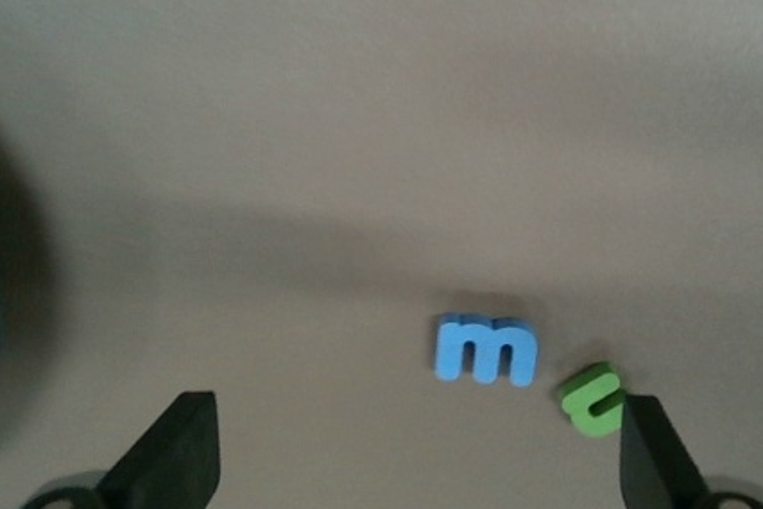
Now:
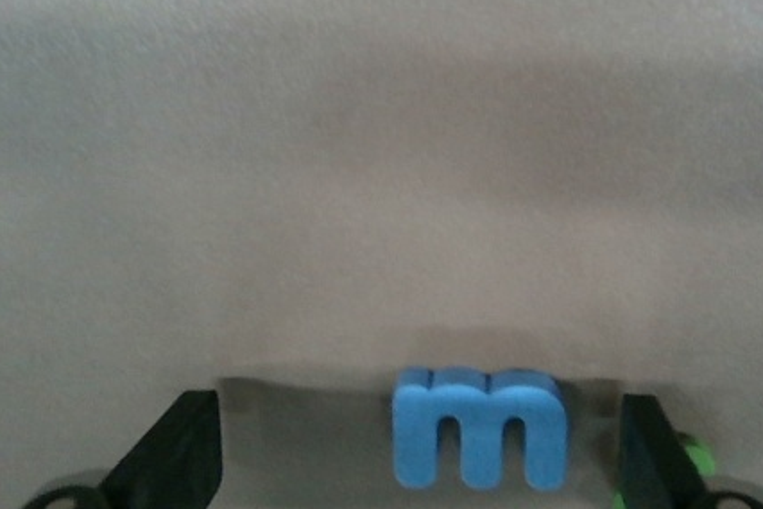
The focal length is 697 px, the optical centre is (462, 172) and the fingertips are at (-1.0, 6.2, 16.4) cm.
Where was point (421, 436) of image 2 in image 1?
[454, 350]
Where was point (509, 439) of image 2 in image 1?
[503, 356]
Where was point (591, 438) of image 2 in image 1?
[551, 360]
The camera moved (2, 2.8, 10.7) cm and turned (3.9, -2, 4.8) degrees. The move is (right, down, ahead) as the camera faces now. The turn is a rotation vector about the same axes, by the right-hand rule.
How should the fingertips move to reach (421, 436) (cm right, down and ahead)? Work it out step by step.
Match in image 1: (454, 350)
Lens distortion: small
Without the rotation = (454, 350) rotated by (-3.9, 2, -4.8) degrees = (496, 401)
Disparity in x = 496 - 421 = 75 px
Pixels from centre = 496 - 462 = 34 px
Depth = (focal length * move right - pixels from centre * move ahead) / disparity = (697 * 2 - 34 * 10.7) / 75 = (1394 - 363.8) / 75 = 1030.2 / 75 = 13.7 cm
Right of the camera = (x - centre x) * depth / focal length = (421 - 462) * 13.7 / 697 = -0.8 cm
Down from the camera = (y - centre y) * depth / focal length = (436 - 172) * 13.7 / 697 = 5.2 cm
Offset = (right, down, depth) - fingertips = (-0.8, 5.2, 13.7) - (-1.0, 6.2, 16.4) = (0.2, -1.0, -2.7) cm
Would closing now pinch that exact spot? maybe
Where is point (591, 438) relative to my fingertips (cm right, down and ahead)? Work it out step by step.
Match in image 1: (551, 360)
Lens distortion: small
Without the rotation = (551, 360) rotated by (-3.9, 2, -4.8) degrees = (596, 404)
Disparity in y = 404 - 438 = -34 px
Pixels from centre = 404 - 172 = 232 px
Depth = (focal length * move down - pixels from centre * move ahead) / disparity = (697 * 2.8 - 232 * 10.7) / (-34) = (1951.6 - 2482.4) / (-34) = -530.8 / (-34) = 15.6 cm
Right of the camera = (x - centre x) * depth / focal length = (591 - 462) * 15.6 / 697 = 2.9 cm
Down from the camera = (y - centre y) * depth / focal length = (438 - 172) * 15.6 / 697 = 6.0 cm
Offset = (right, down, depth) - fingertips = (2.9, 6.0, 15.6) - (-1.0, 6.2, 16.4) = (3.9, -0.2, -0.8) cm
Would closing now pinch that exact spot? maybe
